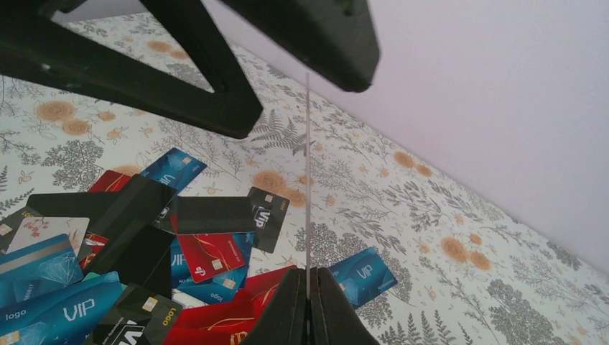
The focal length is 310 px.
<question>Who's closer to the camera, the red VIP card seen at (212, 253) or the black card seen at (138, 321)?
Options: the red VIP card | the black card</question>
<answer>the black card</answer>
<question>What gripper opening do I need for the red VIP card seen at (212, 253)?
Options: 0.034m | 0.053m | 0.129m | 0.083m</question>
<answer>0.053m</answer>
